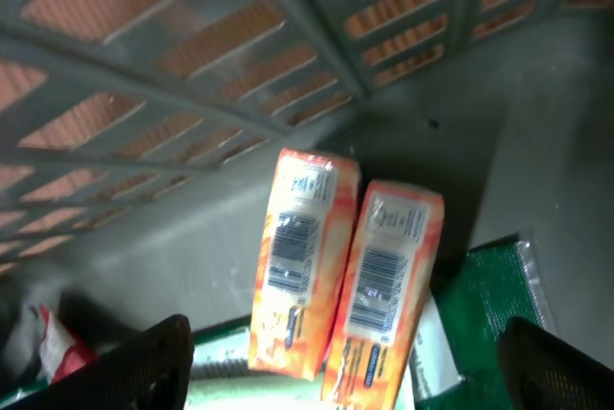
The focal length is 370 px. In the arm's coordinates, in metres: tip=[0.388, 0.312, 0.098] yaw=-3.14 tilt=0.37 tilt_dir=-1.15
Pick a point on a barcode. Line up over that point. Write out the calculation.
Barcode: at (379, 288)
Spot straight below the gripper: (348, 308)
Error right in the image: about 0.009 m
Error up in the image: about 0.007 m
Image right, in the arm's axes = (cos(yaw), sin(yaw)) = (cos(-3.14), sin(-3.14)) = (-1.000, -0.002)
Image up, in the arm's axes = (-sin(yaw), cos(yaw)) = (0.002, -1.000)
Move = error right * image right + error up * image up = 0.009 * (-1.000, -0.002) + 0.007 * (0.002, -1.000) = (-0.009, -0.007) m
Target = tip + move = (0.388, 0.312) + (-0.009, -0.007) = (0.379, 0.305) m
Length of the move = sqrt((-0.009)^2 + (-0.007)^2) = 0.011 m
Lined up already (within 0.02 m)? 0.011 < 0.02, so yes
